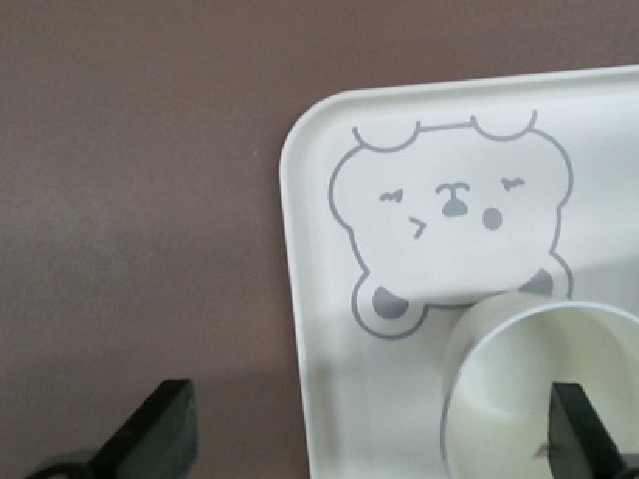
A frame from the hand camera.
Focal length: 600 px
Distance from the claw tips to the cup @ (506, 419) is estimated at 10.9 centimetres.
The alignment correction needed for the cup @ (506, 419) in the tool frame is 5.1 centimetres to the right and 4.3 centimetres down.
